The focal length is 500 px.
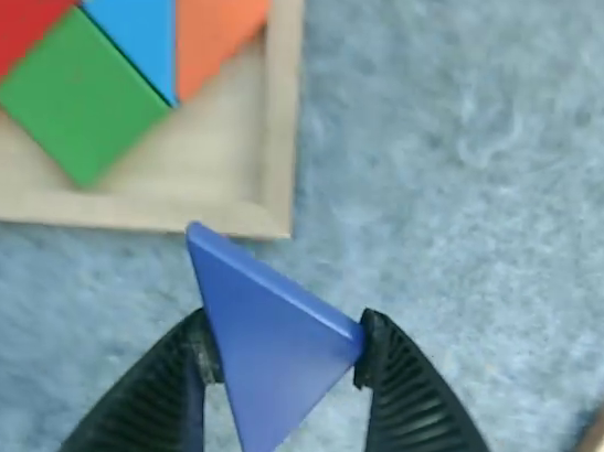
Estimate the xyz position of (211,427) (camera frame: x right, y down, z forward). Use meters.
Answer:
(-0.031, 0.069, 0.169)

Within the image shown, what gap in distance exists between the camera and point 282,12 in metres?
0.139

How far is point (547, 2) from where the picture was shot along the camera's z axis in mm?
147

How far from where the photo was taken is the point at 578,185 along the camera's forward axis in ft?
0.518

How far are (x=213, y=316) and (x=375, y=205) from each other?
0.069m

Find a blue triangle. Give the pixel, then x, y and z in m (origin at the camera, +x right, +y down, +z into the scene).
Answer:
(269,355), at (-0.007, 0.030, 0.113)

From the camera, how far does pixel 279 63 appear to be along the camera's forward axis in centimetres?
14.1

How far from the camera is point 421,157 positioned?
155 millimetres

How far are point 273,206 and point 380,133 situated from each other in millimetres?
40

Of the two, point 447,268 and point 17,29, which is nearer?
point 17,29

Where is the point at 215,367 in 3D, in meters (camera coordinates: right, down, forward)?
(-0.020, 0.032, 0.113)

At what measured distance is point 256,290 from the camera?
108 millimetres

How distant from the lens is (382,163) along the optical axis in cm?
15.5

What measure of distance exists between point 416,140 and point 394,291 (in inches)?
1.92

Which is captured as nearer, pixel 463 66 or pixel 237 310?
pixel 237 310

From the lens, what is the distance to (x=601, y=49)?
150mm

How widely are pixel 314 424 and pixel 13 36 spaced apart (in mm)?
149

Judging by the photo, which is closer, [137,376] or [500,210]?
[137,376]
